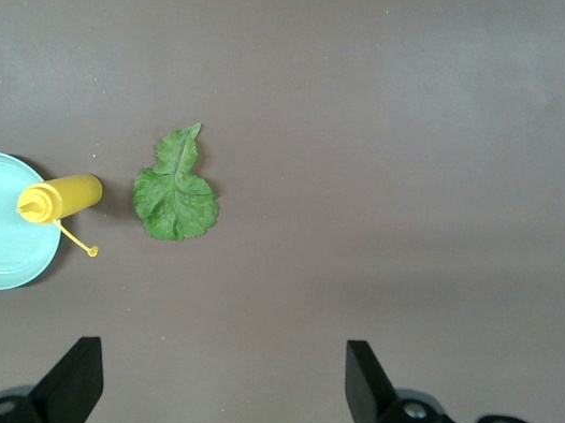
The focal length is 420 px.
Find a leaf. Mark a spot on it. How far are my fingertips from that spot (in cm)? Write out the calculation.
Where the fingertips would meet: at (227, 349), depth ≈ 16.4 cm
Leaf: at (174, 204), depth ≈ 59.4 cm
Ahead = object depth - fingertip depth = 59.4 - 16.4 = 43.0 cm
Right of the fingertips ≈ -10.4 cm
Down from the fingertips ≈ -5.1 cm
Distance = √(ahead² + right² + down²) = √(43.0² + (-10.4)² + (-5.1)²) = 44.5 cm
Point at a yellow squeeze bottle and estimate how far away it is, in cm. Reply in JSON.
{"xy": [51, 201], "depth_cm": 44.9}
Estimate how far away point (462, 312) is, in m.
0.638
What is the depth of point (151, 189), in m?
0.585
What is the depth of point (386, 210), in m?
0.613
